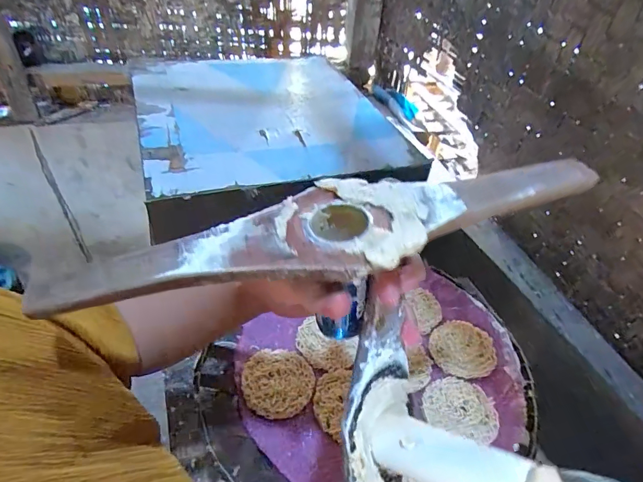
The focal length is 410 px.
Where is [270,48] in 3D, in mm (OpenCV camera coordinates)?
(-172, -642, 1359)

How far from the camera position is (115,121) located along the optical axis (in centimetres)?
121.7

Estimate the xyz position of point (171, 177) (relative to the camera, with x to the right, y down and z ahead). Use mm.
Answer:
(-253, -108, 689)

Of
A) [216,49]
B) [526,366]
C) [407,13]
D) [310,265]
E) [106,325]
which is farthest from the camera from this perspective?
[216,49]

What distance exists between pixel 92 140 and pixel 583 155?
124.2 centimetres

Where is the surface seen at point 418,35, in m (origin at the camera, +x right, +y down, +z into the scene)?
(0.278, -0.587, 1.161)

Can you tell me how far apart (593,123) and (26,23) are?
1367 mm

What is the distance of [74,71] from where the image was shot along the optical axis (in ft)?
3.968

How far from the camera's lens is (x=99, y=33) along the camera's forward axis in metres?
1.186

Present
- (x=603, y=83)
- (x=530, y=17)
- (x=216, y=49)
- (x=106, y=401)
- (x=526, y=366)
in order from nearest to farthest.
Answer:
(x=106, y=401) < (x=526, y=366) < (x=603, y=83) < (x=530, y=17) < (x=216, y=49)

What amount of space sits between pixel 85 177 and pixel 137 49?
0.425 m

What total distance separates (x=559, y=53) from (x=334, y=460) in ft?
2.386

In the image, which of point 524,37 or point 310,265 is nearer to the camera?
point 310,265

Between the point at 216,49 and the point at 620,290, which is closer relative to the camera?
the point at 620,290

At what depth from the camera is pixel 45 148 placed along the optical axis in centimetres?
117.9

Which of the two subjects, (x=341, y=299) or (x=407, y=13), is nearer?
(x=341, y=299)

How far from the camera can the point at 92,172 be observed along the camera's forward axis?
1.258 meters

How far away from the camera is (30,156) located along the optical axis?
1.183 meters

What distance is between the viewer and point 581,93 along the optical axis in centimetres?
66.6

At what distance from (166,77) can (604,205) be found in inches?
37.81

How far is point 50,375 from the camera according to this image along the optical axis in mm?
243

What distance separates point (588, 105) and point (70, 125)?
126.1cm

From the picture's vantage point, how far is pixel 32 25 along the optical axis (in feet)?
3.637
